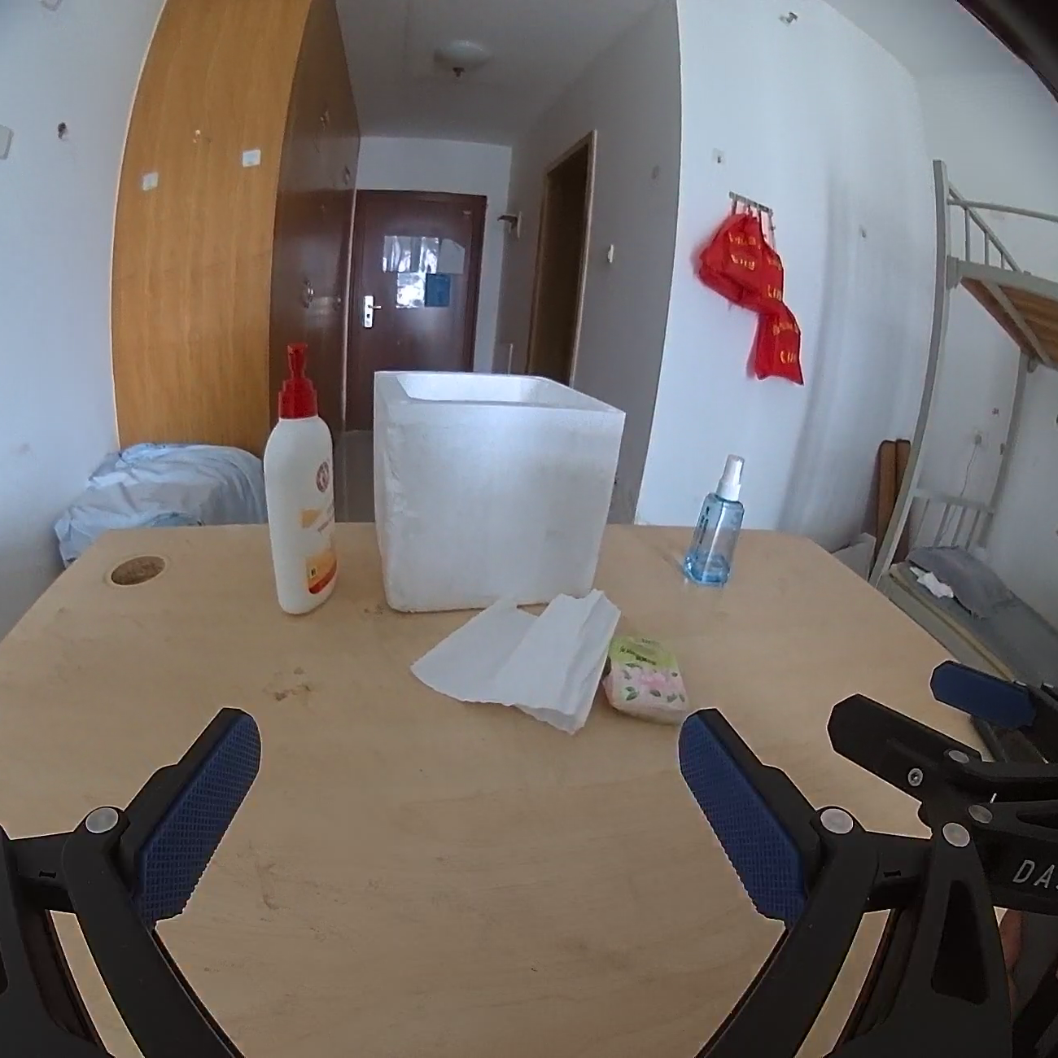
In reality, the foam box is 0.175 m wide.
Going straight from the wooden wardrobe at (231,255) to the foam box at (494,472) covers 1.462 m.
